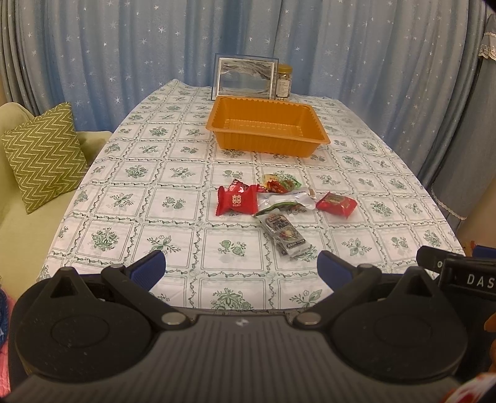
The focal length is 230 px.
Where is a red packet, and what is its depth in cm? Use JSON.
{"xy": [333, 203], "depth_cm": 37.3}
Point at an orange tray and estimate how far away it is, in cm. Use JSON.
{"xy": [283, 128], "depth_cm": 62.2}
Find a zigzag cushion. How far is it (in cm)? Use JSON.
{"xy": [47, 160], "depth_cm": 70.5}
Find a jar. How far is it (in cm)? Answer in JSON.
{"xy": [285, 70], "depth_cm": 73.8}
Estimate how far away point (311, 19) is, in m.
0.750
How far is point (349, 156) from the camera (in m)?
0.551
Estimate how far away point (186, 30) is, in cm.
75.6
